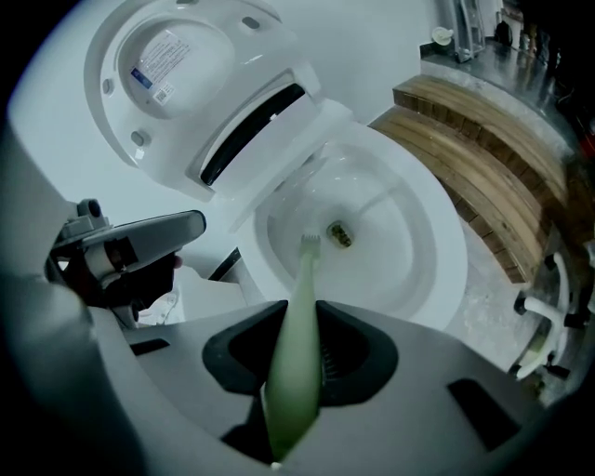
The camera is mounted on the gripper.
| drain visible | 1 |
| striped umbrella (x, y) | striped umbrella not visible |
